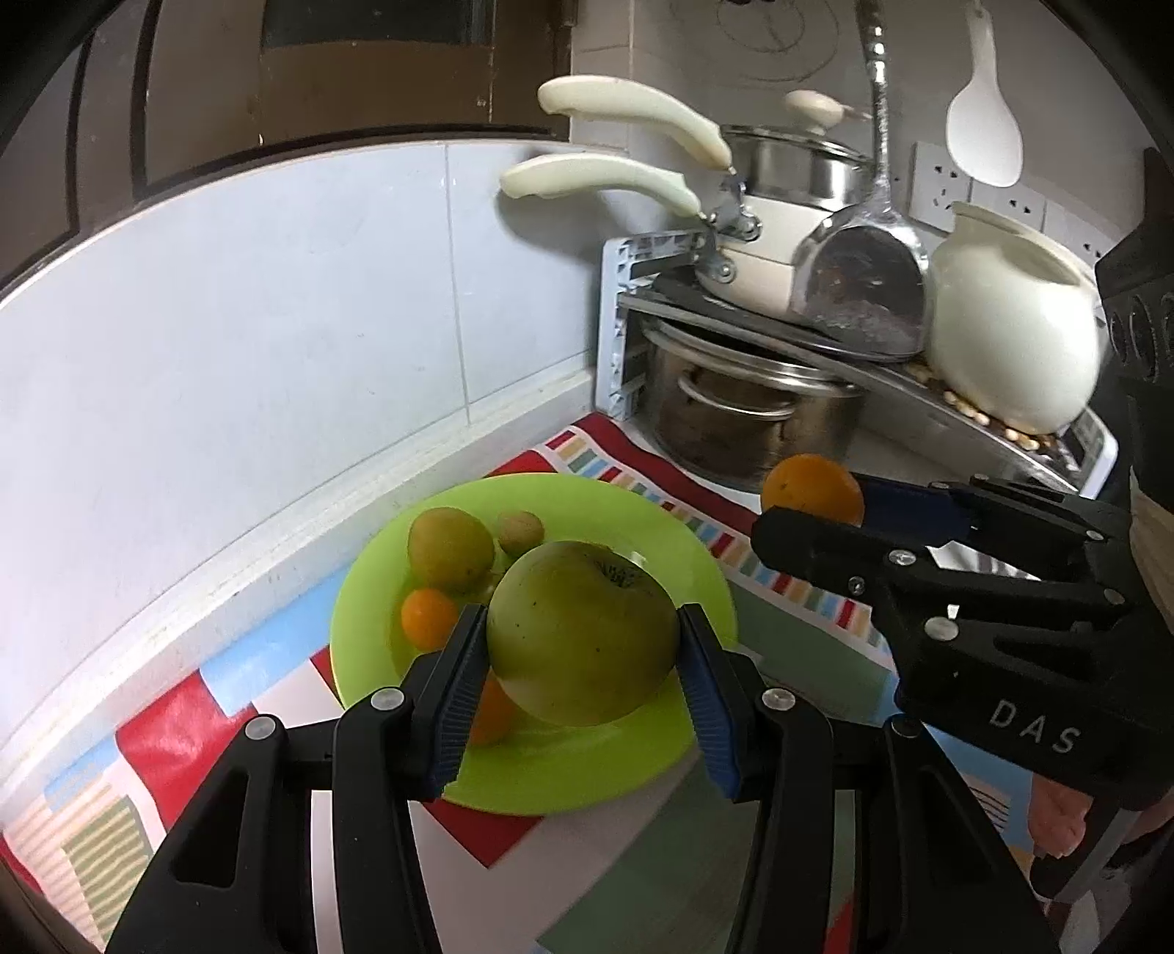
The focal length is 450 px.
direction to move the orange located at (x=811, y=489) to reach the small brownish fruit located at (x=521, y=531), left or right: left
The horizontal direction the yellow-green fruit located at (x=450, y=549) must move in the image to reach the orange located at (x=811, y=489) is right.
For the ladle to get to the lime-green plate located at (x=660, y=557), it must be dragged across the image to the left.
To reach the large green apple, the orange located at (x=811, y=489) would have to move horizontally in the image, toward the left.
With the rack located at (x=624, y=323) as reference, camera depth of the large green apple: closer.
